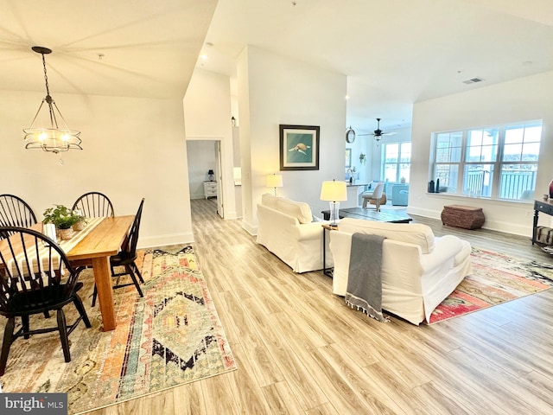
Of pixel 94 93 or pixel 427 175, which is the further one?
pixel 427 175

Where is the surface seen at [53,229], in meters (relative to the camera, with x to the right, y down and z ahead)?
(-2.04, 0.20, 2.51)

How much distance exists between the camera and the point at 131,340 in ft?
7.61

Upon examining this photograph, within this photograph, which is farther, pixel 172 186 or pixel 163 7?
pixel 172 186

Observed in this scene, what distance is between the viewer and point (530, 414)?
158 cm

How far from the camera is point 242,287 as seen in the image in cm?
332

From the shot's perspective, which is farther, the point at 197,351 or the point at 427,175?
the point at 427,175

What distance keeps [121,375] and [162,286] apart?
1436 mm

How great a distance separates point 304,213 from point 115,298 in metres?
2.42

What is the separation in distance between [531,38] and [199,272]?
18.8ft

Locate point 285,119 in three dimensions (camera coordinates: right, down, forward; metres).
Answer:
(0.18, -1.78, 5.59)

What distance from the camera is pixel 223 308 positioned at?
2.85 meters

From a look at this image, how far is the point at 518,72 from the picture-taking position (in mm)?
4902

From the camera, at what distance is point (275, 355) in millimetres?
2115

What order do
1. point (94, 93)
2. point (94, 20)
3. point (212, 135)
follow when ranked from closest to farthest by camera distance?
point (94, 20) → point (94, 93) → point (212, 135)

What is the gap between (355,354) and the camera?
2105 mm

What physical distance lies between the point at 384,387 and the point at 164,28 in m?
3.14

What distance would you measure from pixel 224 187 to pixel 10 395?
5824mm

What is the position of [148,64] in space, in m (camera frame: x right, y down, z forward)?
(-1.44, -1.60, 3.08)

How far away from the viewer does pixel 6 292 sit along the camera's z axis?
2051mm

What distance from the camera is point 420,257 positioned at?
234cm

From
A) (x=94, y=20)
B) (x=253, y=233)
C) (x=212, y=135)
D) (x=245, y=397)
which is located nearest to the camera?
(x=245, y=397)

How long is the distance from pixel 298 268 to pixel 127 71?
3.22 metres
